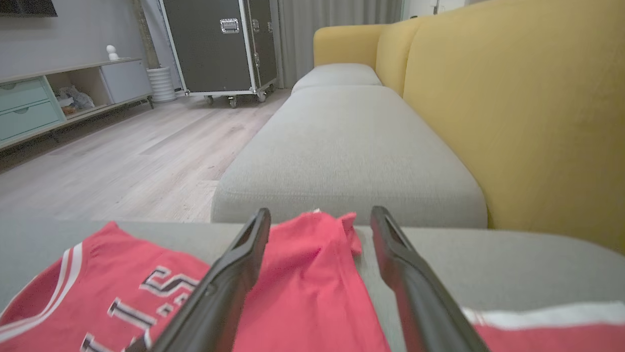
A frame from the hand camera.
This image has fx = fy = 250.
The low cabinet at 55,99 is at a depth of 1.703m.
The depth of the point at 377,197 exceeds that of the jersey at 306,286 by 0.225m.
The 3D distance between the low cabinet at 55,99 and the jersey at 306,286 comes to 2.388m.
The camera sees the point at 548,32 at a depth of 0.377m.
Comparing how far the point at 161,116 and the point at 346,147 are from the camera, the nearer is the point at 346,147.
From the viewpoint of this photo, the point at 318,231 is 0.280m away.
Of the point at 567,251 and the point at 135,289, the shallower in depth is the point at 135,289.
